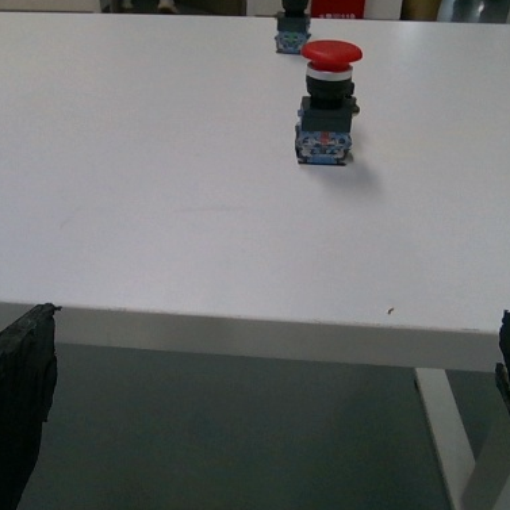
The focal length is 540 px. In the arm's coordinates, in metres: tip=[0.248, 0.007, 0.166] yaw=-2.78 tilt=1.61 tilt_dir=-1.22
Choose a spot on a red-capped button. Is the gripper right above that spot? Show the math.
Red-capped button: pixel (326, 103)
Where the gripper would land: below the image
Gap right in the image: about 0.053 m
Gap up in the image: about 0.245 m
Image right, in the arm's axes = (cos(yaw), sin(yaw)) = (cos(-2.78), sin(-2.78)) = (-0.935, -0.354)
Image up, in the arm's axes = (-sin(yaw), cos(yaw)) = (0.354, -0.935)
Move = gap right * image right + gap up * image up = 0.053 * (-0.935, -0.354) + 0.245 * (0.354, -0.935) = (0.037, -0.248) m
New position = tip + move = (0.248, 0.007) + (0.037, -0.248) = (0.285, -0.241) m
Distance to move = sqrt(0.037^2 + (-0.248)^2) = 0.251 m
Lined up (within 0.02 m)? 0.251 >= 0.02, so no
